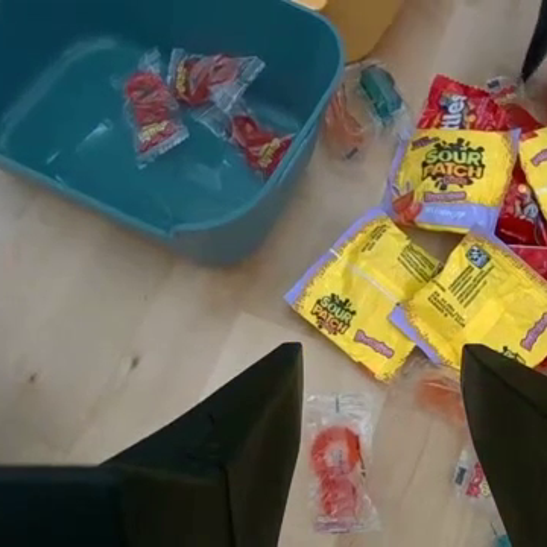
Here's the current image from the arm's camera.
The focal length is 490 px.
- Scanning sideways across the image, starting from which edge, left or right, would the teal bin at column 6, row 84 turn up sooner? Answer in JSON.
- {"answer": "left"}
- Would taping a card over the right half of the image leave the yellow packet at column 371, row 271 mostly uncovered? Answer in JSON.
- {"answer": "no"}
